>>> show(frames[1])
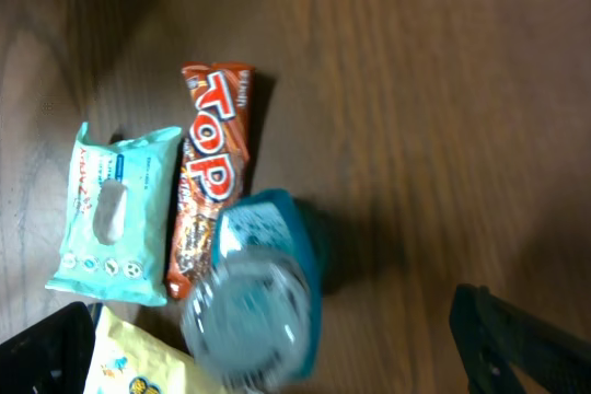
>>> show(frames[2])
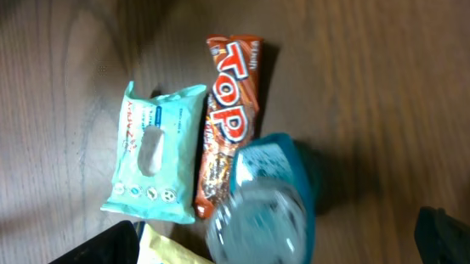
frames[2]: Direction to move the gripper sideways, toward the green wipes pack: left.
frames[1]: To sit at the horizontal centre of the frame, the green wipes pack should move right.
